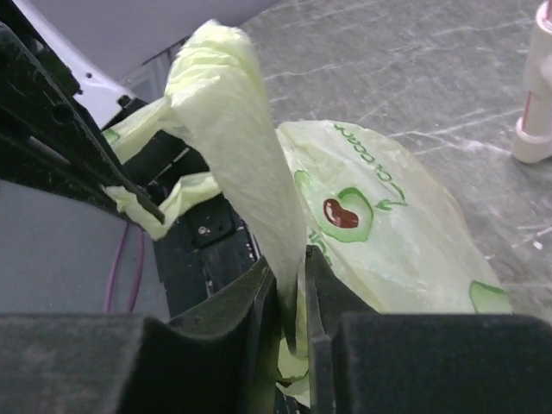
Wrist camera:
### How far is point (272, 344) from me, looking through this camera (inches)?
4.3

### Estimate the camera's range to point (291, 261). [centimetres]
11.9

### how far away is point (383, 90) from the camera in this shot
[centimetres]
45.4

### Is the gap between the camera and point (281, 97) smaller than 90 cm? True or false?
True.

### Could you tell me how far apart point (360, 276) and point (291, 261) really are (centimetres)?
6.3

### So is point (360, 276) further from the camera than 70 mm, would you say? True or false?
True.

